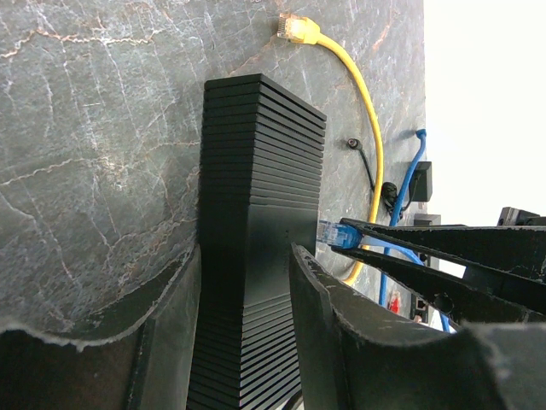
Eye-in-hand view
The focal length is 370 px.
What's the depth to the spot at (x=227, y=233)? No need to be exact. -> 146 millimetres
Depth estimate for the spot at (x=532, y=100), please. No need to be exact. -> 580 millimetres
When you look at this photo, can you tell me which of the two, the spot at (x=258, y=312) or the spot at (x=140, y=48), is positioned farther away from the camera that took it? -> The spot at (x=258, y=312)
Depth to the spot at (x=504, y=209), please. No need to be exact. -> 225 millimetres
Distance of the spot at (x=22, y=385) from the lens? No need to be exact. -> 35 millimetres
